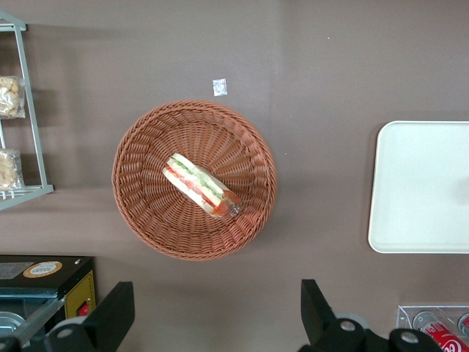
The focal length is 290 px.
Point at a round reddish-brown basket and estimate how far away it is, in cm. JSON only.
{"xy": [146, 213], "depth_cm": 55.6}
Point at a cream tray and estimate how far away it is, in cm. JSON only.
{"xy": [421, 187], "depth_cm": 55.5}
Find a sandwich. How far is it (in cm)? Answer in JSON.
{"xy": [201, 185], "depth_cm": 46.7}
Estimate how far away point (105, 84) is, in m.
0.536
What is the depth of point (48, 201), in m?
0.581
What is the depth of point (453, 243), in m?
0.576
